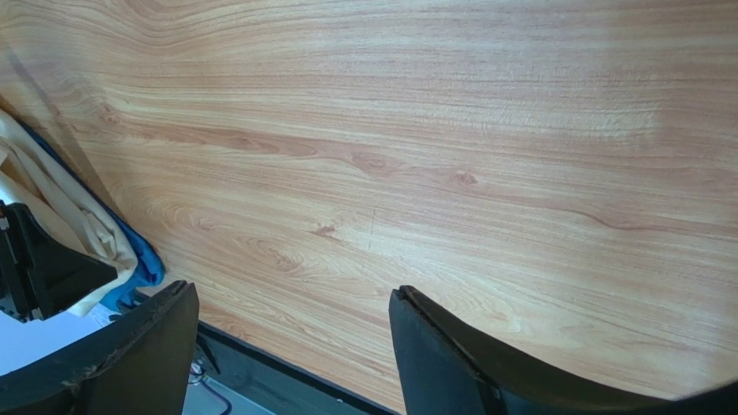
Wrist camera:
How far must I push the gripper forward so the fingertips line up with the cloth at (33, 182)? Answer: Around 26.5 cm to go.
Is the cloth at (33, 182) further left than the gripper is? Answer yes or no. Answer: yes
